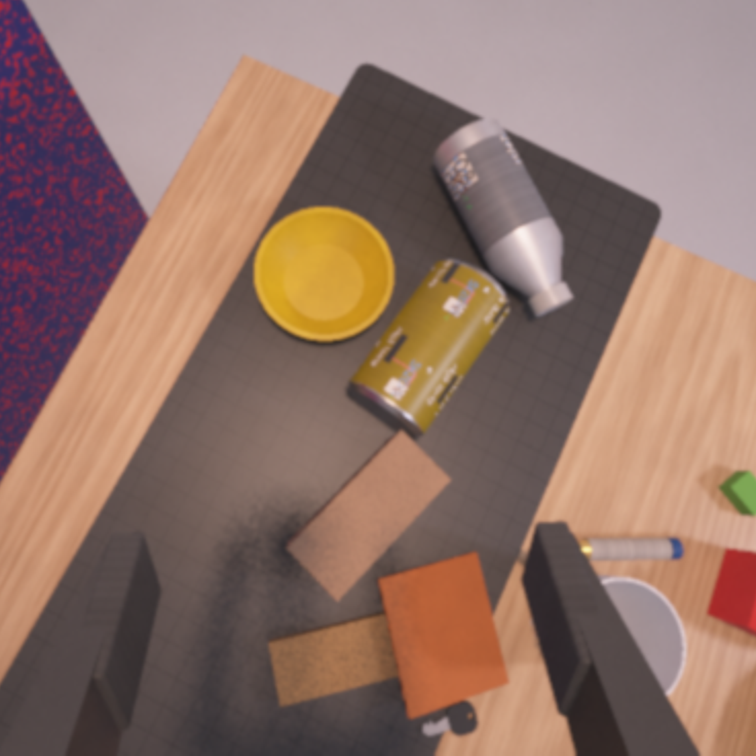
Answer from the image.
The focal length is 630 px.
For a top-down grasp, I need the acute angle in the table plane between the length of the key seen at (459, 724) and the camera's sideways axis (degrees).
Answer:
Roughly 14 degrees
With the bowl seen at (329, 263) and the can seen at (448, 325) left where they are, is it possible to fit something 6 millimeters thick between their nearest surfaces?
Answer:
Yes
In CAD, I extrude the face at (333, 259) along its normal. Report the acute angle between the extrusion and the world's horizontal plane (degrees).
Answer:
Roughly 89 degrees
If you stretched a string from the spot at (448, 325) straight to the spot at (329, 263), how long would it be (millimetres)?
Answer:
Roughly 121 millimeters
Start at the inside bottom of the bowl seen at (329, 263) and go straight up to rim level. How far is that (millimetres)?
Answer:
Roughly 22 millimeters
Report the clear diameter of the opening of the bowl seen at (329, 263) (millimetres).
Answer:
Roughly 98 millimeters
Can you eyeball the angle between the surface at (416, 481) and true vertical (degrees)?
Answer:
Roughly 90 degrees
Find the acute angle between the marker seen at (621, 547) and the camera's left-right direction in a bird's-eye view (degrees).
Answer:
Roughly 1 degree
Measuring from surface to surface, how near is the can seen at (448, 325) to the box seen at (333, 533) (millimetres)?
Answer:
Roughly 7 millimeters
